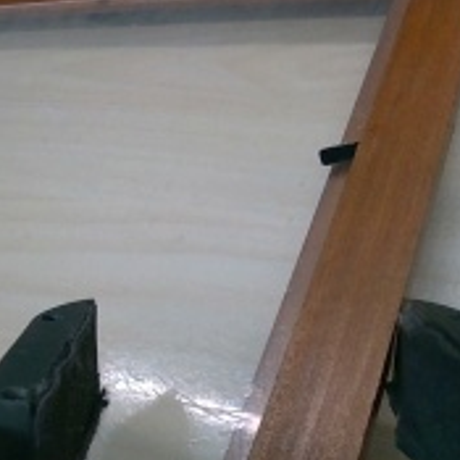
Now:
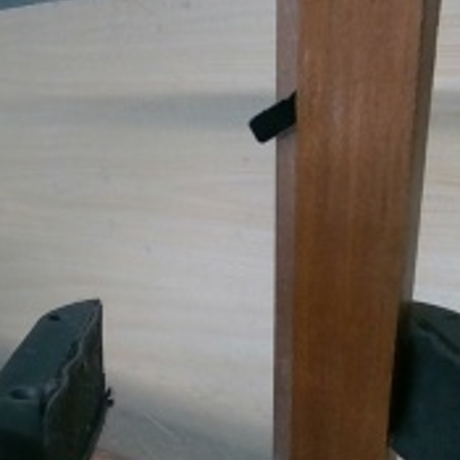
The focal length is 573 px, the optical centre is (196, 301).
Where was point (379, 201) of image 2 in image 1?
moved
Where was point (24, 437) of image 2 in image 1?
on the gripper
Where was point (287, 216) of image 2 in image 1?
moved
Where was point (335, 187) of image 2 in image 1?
moved
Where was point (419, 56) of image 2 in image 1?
moved
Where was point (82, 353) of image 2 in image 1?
on the gripper
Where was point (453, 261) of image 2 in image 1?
hidden
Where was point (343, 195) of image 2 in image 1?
moved
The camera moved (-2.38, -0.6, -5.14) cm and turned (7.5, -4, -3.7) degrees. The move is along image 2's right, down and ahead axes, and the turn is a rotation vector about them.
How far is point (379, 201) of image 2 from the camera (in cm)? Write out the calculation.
Match in image 1: it moved, so can't triangulate
Estimated depth ≈ 7.2 cm
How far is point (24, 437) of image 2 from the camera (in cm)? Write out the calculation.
Match in image 1: it moves with the camera, so can't triangulate
Estimated depth ≈ 6.8 cm
